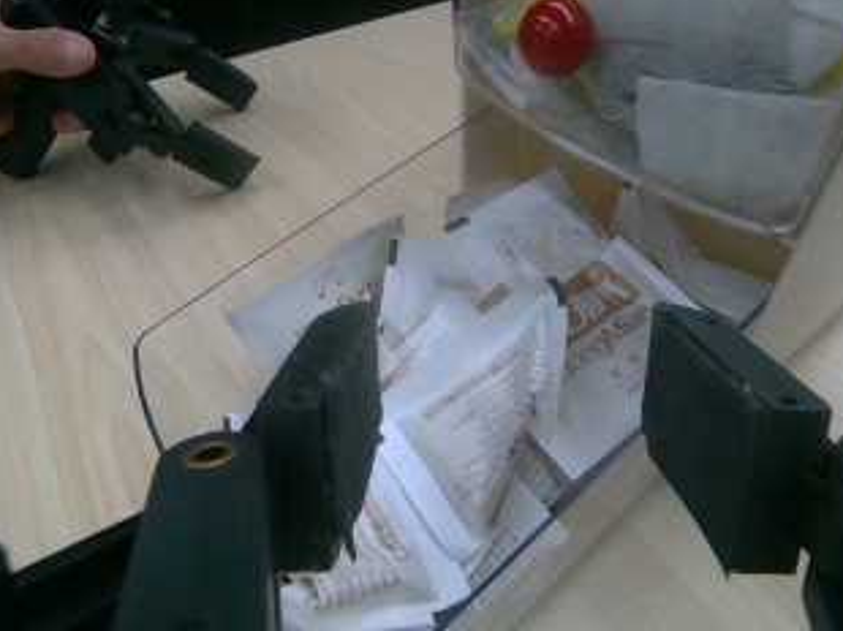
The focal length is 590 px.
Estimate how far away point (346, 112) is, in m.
0.388
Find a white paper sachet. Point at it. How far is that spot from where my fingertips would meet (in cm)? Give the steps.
Where the fingertips would meet: pixel (505, 339), depth ~ 11.2 cm
White paper sachet: pixel (341, 281), depth ~ 20.6 cm
Ahead = object depth - fingertip depth = 20.6 - 11.2 = 9.4 cm
Right of the fingertips ~ -5.0 cm
Down from the fingertips ~ -1.4 cm
Straight-line distance = sqrt(ahead**2 + right**2 + down**2) = sqrt(9.4**2 + (-5.0)**2 + (-1.4)**2) = 10.7 cm
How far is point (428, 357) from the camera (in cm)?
17.7
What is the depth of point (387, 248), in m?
0.209
